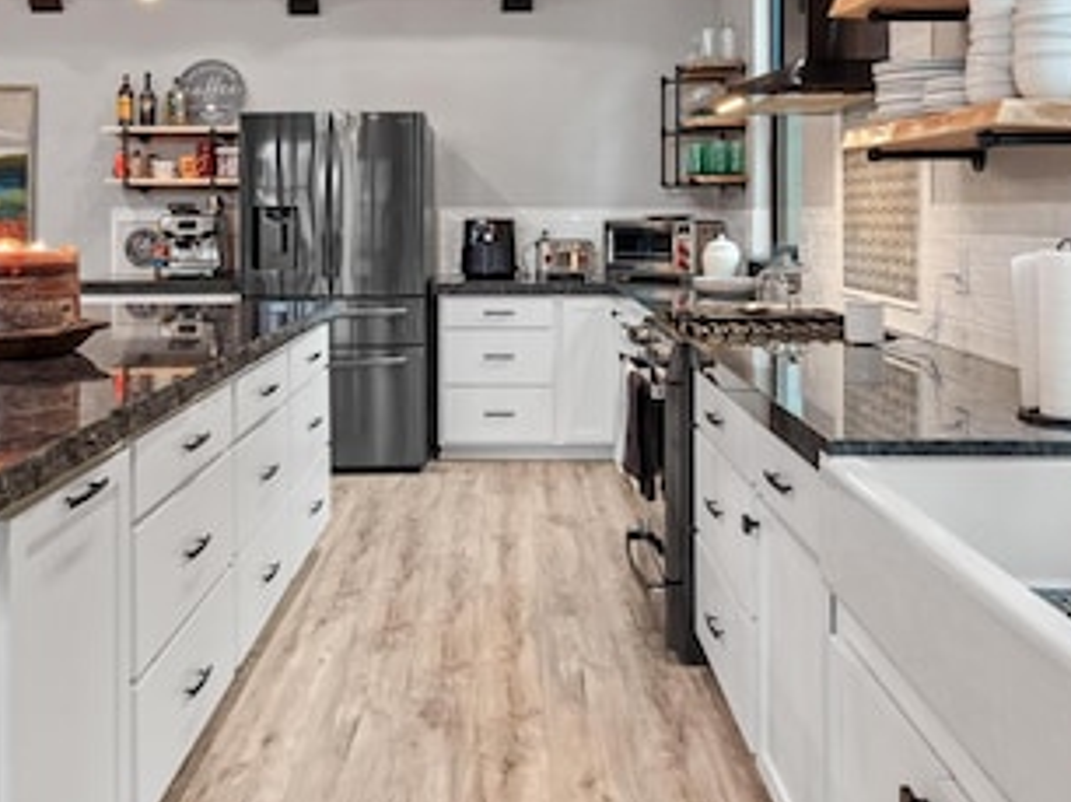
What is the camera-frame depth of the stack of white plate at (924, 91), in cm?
251.5
